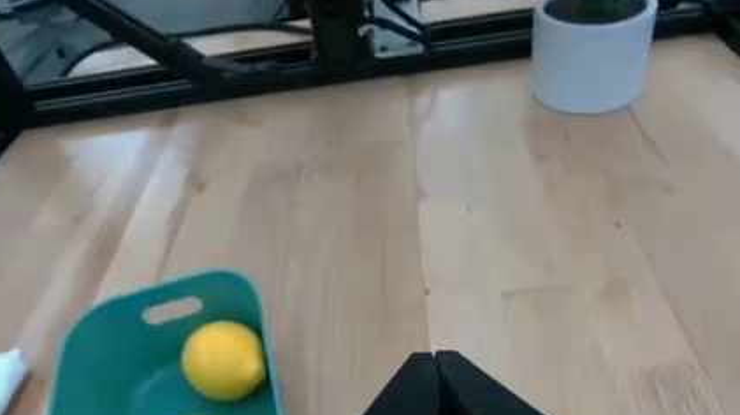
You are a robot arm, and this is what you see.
Query: How wide must the gripper open to fit around the yellow lemon seen at 224,352? Roughly is fine. Tell me briefly.
Result: Around 4 cm across.
Query: What is the true 3D distance from the teal tupperware seen at 122,396 to the yellow lemon seen at 224,352? Roughly is fine. Tell me briefly.
Result: 7 cm
